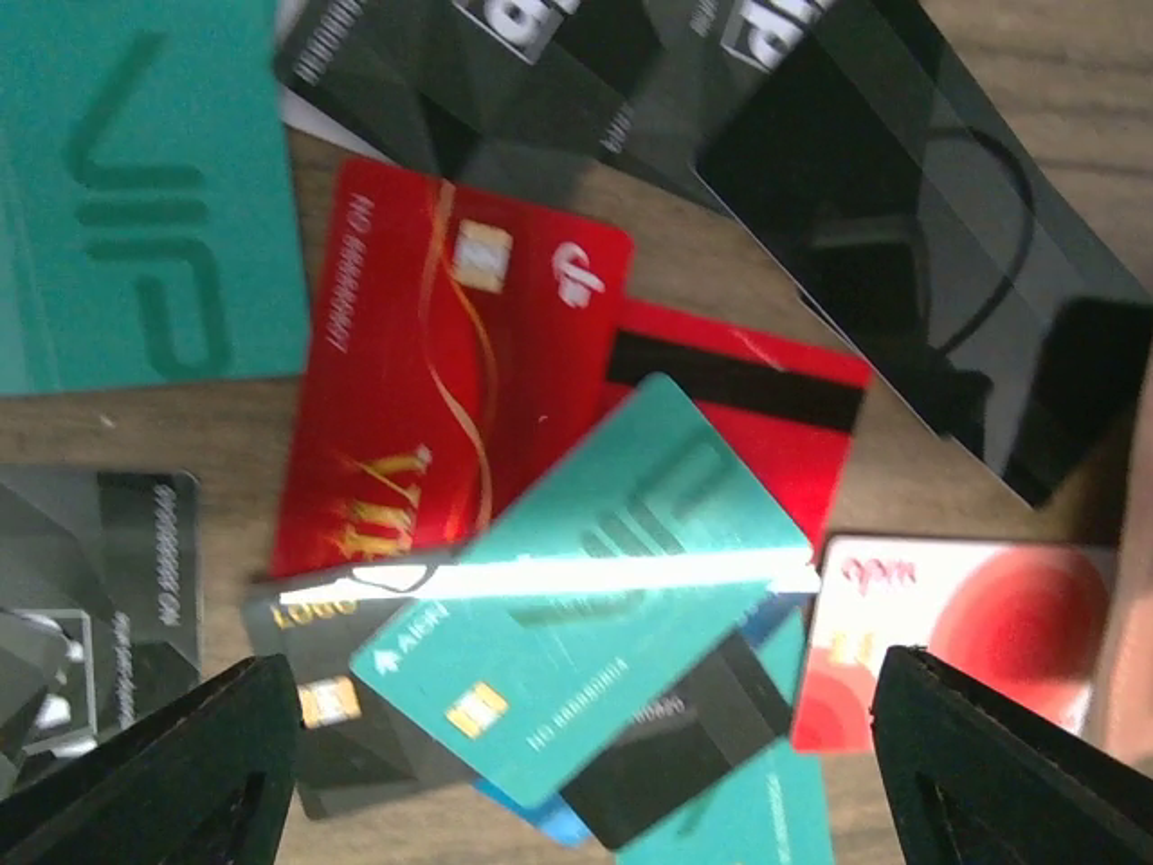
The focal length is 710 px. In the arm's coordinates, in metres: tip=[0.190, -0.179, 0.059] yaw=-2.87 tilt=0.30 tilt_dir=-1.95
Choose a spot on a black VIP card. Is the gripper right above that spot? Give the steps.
Black VIP card: at (871, 163)
Going straight down, the gripper lands at: (541, 564)
Offset right in the picture ≈ 0.069 m
Offset up in the picture ≈ 0.078 m
Picture right, in the arm's axes = (cos(yaw), sin(yaw)) = (cos(-2.87), sin(-2.87)) = (-0.963, -0.268)
Picture up, in the arm's axes = (-sin(yaw), cos(yaw)) = (0.268, -0.963)
Move = offset right × picture right + offset up × picture up = 0.069 × (-0.963, -0.268) + 0.078 × (0.268, -0.963) = (-0.046, -0.094) m
New position = tip + move = (0.190, -0.179) + (-0.046, -0.094) = (0.144, -0.273) m
Distance to move = √((-0.046)² + (-0.094)²) = 0.105 m
Lined up (within 0.02 m)? 0.105 ≥ 0.02, so no
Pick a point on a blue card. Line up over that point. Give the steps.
Blue card: at (766, 815)
Going straight down, the gripper lands at: (541, 564)
Offset right in the picture ≈ 0.055 m
Offset up in the picture ≈ -0.071 m
Picture right, in the arm's axes = (cos(yaw), sin(yaw)) = (cos(-2.87), sin(-2.87)) = (-0.963, -0.268)
Picture up, in the arm's axes = (-sin(yaw), cos(yaw)) = (0.268, -0.963)
Move = offset right × picture right + offset up × picture up = 0.055 × (-0.963, -0.268) + (-0.071) × (0.268, -0.963) = (-0.072, 0.054) m
New position = tip + move = (0.190, -0.179) + (-0.072, 0.054) = (0.118, -0.125) m
Distance to move = √((-0.072)² + 0.054²) = 0.090 m
Lined up already (within 0.02 m)? 0.090 ≥ 0.02, so no
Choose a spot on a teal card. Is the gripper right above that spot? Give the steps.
Teal card: at (526, 676)
Going straight down, the gripper lands at: (541, 564)
Offset right in the picture ≈ -0.004 m
Offset up in the picture ≈ -0.025 m
Picture right, in the arm's axes = (cos(yaw), sin(yaw)) = (cos(-2.87), sin(-2.87)) = (-0.963, -0.268)
Picture up, in the arm's axes = (-sin(yaw), cos(yaw)) = (0.268, -0.963)
Move = offset right × picture right + offset up × picture up = -0.004 × (-0.963, -0.268) + (-0.025) × (0.268, -0.963) = (-0.003, 0.025) m
New position = tip + move = (0.190, -0.179) + (-0.003, 0.025) = (0.187, -0.154) m
Distance to move = √((-0.003)² + 0.025²) = 0.025 m
Lined up (within 0.02 m)? 0.025 ≥ 0.02, so no
